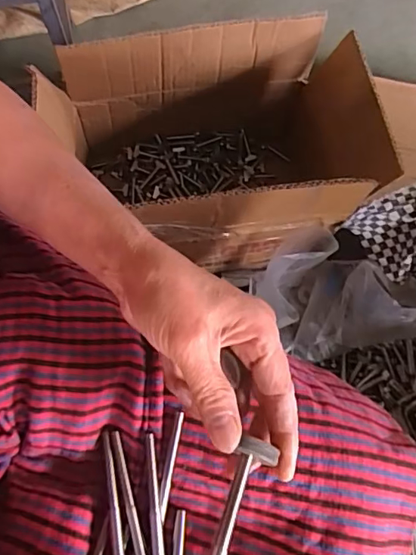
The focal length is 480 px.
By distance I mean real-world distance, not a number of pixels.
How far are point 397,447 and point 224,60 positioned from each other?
1.584ft

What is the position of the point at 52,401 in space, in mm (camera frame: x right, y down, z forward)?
(-105, 81, 333)

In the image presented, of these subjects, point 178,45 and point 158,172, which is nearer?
point 178,45

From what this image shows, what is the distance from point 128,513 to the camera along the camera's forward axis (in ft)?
1.100

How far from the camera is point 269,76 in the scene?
660 mm

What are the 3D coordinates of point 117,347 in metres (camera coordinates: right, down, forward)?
(-0.062, 0.046, 0.335)

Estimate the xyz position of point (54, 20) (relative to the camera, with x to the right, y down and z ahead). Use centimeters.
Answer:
(-20.7, -34.6, 60.2)

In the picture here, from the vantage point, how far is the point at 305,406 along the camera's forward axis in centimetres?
34.2

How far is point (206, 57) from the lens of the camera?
0.599 m

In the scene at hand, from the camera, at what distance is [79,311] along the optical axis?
0.341 metres

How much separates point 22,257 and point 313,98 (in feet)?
1.598

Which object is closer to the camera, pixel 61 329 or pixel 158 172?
pixel 61 329

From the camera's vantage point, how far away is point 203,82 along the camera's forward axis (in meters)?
0.643

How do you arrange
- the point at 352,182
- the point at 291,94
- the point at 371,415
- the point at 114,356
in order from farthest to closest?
the point at 291,94
the point at 352,182
the point at 371,415
the point at 114,356

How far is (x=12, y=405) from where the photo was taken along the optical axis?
0.343 m

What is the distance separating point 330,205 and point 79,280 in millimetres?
330

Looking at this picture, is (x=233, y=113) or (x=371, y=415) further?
(x=233, y=113)

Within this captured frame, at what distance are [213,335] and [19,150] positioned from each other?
0.171m

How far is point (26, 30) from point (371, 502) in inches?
37.01

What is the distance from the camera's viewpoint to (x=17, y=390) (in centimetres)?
34.3

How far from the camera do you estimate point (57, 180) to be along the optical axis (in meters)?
0.297

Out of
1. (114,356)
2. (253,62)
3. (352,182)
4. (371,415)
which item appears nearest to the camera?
(114,356)
